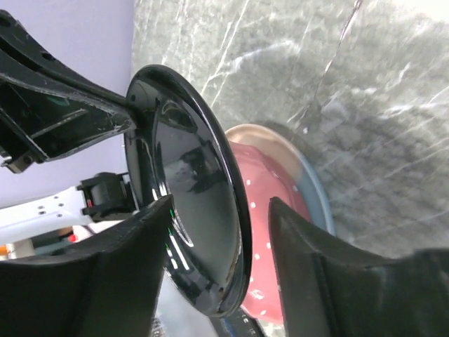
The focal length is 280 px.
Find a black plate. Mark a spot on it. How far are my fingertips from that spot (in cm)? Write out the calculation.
Where the fingertips would meet: pixel (219, 201), depth ≈ 14.9 cm
Black plate: pixel (179, 156), depth ≈ 17.3 cm
Ahead = object depth - fingertip depth = 17.3 - 14.9 = 2.4 cm
Right of the fingertips ≈ -2.6 cm
Down from the fingertips ≈ -2.5 cm
Straight-line distance = sqrt(ahead^2 + right^2 + down^2) = sqrt(2.4^2 + (-2.6)^2 + (-2.5)^2) = 4.3 cm
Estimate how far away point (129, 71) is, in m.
0.672
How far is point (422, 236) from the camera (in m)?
0.178
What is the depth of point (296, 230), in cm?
9.4
